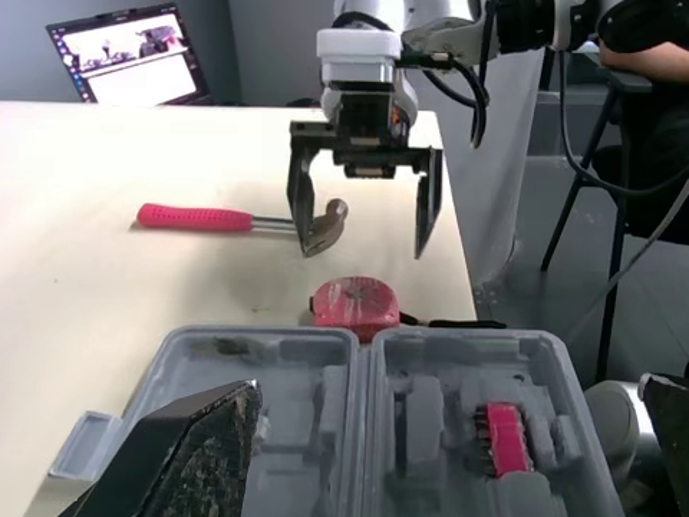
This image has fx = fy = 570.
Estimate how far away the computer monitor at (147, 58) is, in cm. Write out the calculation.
Physical size ≈ 23.3 cm
Endpoints: (69, 73), (192, 51)
Size in pixels = √((192 − 69)² + (73 − 51)²) = 125 px
Distance from the camera = focal length × physical size / size in pixels = 570 × 23.3 / 125 = 106.2 cm
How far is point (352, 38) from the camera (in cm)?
31.7
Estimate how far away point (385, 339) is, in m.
0.35
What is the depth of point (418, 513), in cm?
26.2
